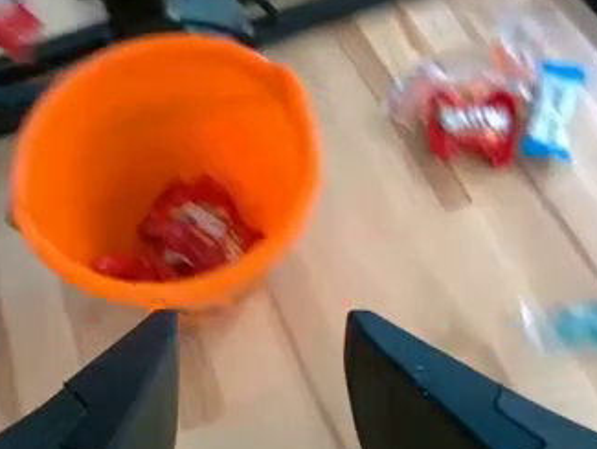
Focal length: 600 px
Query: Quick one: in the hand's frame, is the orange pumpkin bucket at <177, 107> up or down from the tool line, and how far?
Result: 0.1 cm up.
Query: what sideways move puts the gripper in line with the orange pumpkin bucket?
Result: 4.0 cm left.
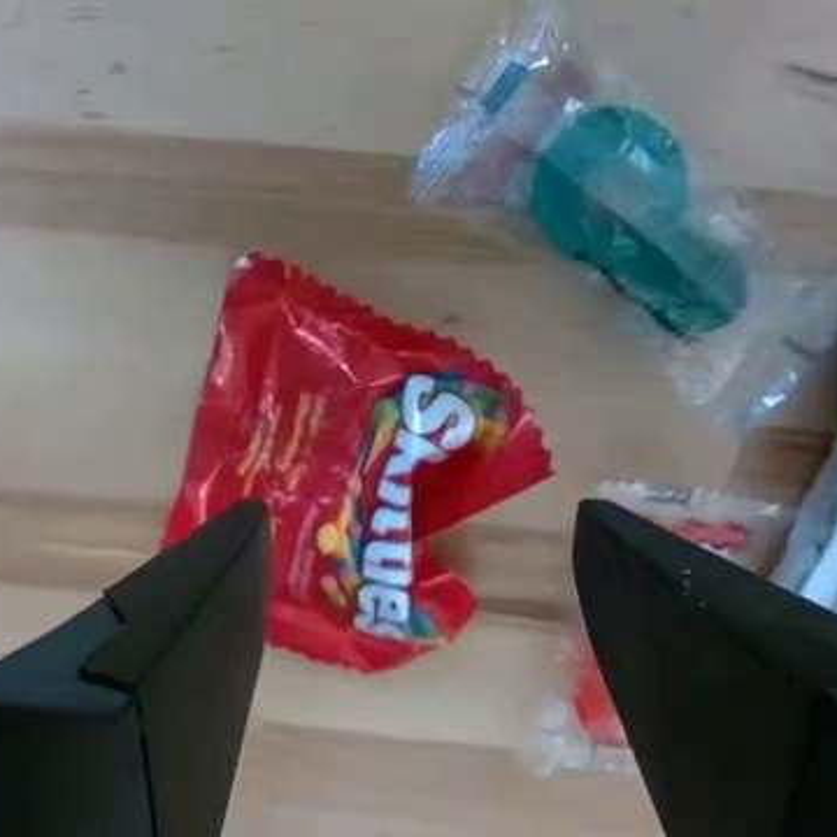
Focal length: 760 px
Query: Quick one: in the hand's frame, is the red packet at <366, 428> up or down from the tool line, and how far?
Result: 0.5 cm up.
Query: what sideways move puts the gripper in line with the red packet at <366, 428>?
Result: 1.1 cm left.
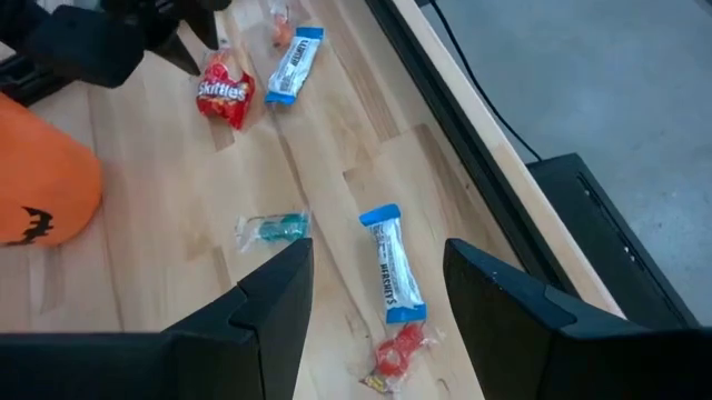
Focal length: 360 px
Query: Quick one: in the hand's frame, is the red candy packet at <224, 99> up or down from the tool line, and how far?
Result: 2.1 cm up.
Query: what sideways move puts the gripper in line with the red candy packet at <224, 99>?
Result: 14.0 cm left.
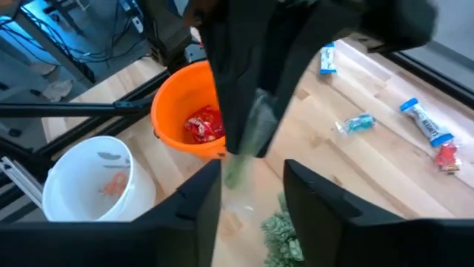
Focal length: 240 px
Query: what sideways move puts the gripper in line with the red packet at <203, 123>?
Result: 6.8 cm left.
